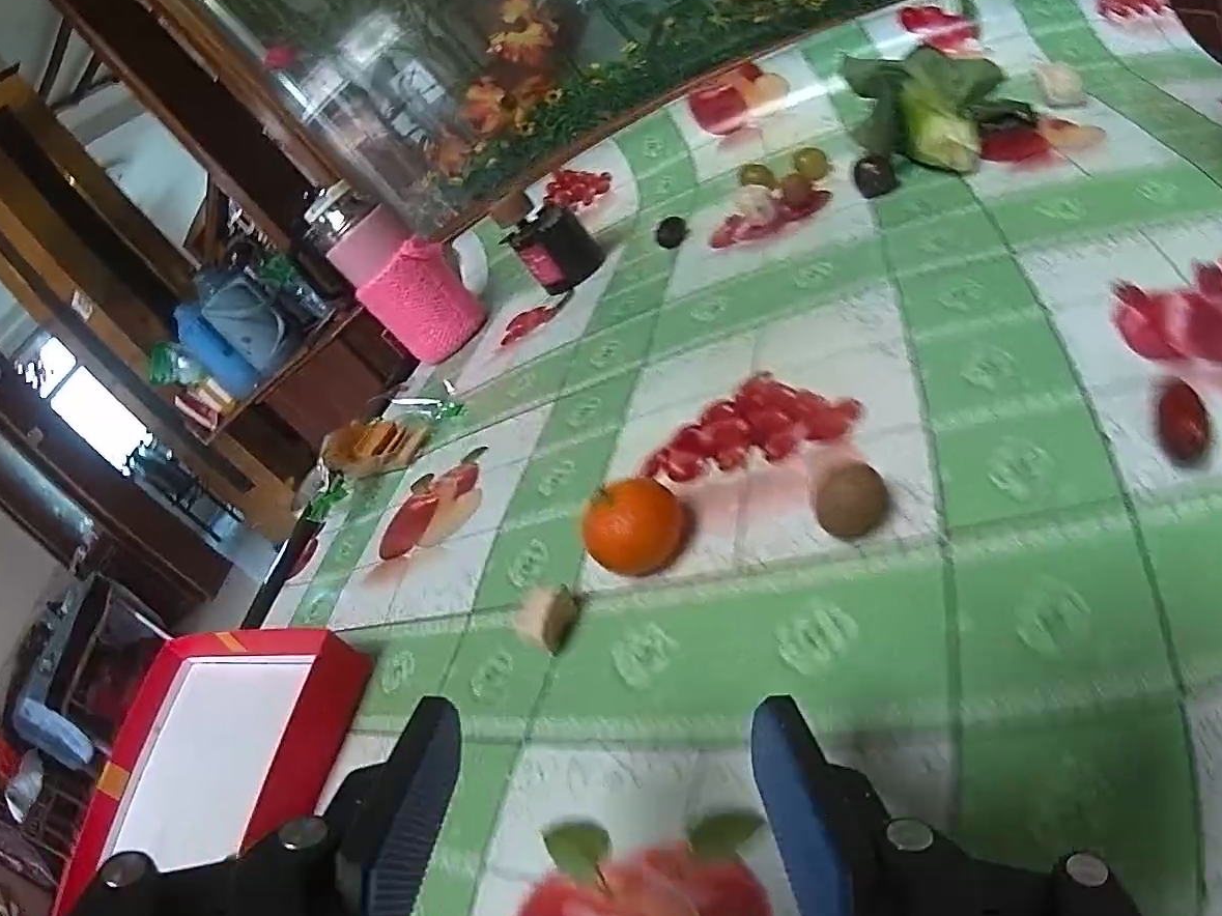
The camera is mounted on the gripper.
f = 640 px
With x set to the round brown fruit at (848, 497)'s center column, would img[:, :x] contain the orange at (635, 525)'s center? Yes
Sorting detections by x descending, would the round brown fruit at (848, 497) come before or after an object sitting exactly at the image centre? Before
